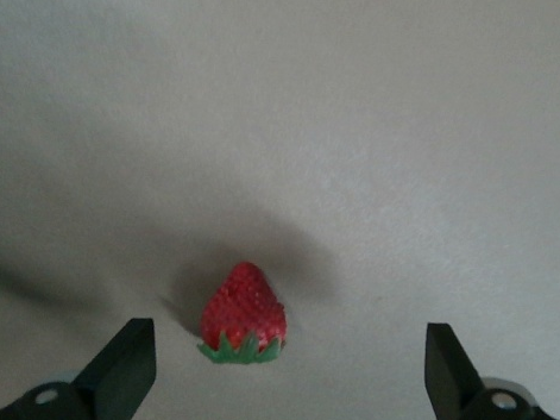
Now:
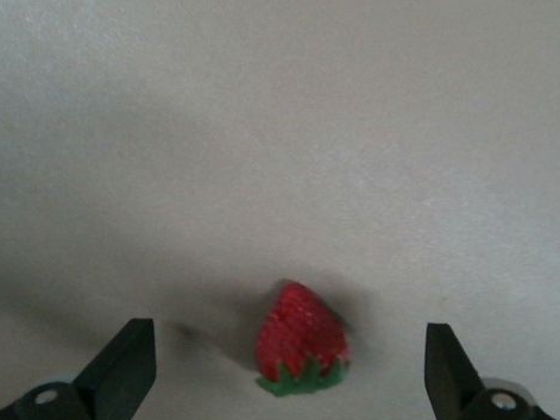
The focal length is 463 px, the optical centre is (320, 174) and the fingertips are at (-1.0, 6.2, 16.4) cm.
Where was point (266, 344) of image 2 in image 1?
[214, 315]
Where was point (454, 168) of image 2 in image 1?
[413, 183]
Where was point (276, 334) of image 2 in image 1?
[224, 308]
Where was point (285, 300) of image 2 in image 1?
[237, 277]
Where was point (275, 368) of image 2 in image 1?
[218, 338]
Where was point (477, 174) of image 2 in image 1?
[432, 192]
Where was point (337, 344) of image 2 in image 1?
[278, 325]
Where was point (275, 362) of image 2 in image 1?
[219, 332]
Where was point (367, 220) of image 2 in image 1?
[325, 216]
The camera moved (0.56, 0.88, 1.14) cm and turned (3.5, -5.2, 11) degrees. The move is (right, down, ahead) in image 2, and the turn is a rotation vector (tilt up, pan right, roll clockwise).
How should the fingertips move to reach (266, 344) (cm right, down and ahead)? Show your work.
Match in image 1: (214, 315)
Lens distortion: small
Without the rotation = (214, 315) rotated by (-3.5, 5.2, -11) degrees = (287, 358)
Parallax in x = 287 − 266 = 21 px
Pixels from centre = 287 − 320 = -33 px
Depth = (focal length × move right − pixels from centre × move ahead) ÷ parallax = (463 × 0.56 − (-33) × 1.14) ÷ 21 = (259.28 − (-37.62)) ÷ 21 = 296.9 ÷ 21 = 14.1 cm
Right of the camera = (x − centre x) × depth ÷ focal length = (266 − 320) × 14.1 ÷ 463 = -1.6 cm
Down from the camera = (y − centre y) × depth ÷ focal length = (344 − 174) × 14.1 ÷ 463 = 5.2 cm
Offset = (right, down, depth) − fingertips = (-1.6, 5.2, 14.1) − (-1.0, 6.2, 16.4) = (-0.6, -1.0, -2.3) cm
Is that point where the fingertips would close? maybe
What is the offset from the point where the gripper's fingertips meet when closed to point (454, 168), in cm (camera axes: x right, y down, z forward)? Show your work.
Match in image 1: (413, 183)
Lens distortion: small
Without the rotation = (413, 183) rotated by (-3.5, 5.2, -11) degrees = (460, 189)
Parallax in y = 189 − 168 = 21 px
Pixels from centre = 189 − 174 = 15 px
Depth = (focal length × move down − pixels from centre × move ahead) ÷ parallax = (463 × 0.88 − 15 × 1.14) ÷ 21 = (407.44 − 17.1) ÷ 21 = 390.34 ÷ 21 = 18.6 cm
Right of the camera = (x − centre x) × depth ÷ focal length = (454 − 320) × 18.6 ÷ 463 = 5.4 cm
Down from the camera = (y − centre y) × depth ÷ focal length = (168 − 174) × 18.6 ÷ 463 = -0.2 cm
Offset = (right, down, depth) − fingertips = (5.4, -0.2, 18.6) − (-1.0, 6.2, 16.4) = (6.4, -6.4, 2.2) cm
Is that point where the fingertips would close? no
